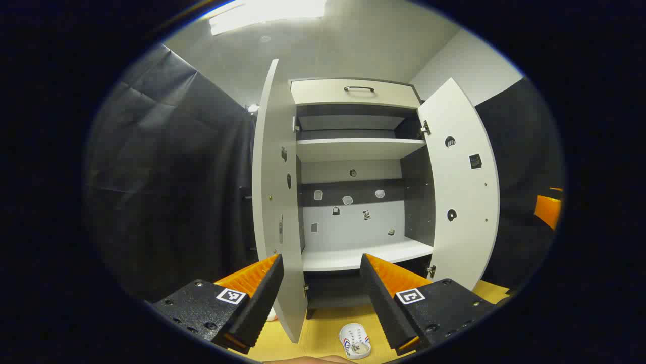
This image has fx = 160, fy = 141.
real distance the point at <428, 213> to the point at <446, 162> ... 22.5 cm
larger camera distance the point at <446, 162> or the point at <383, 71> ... The point at <383, 71>
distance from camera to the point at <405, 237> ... 66.5 cm
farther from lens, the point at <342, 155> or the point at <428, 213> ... The point at <342, 155>
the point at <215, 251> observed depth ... 56.9 cm
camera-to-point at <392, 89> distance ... 49.6 cm
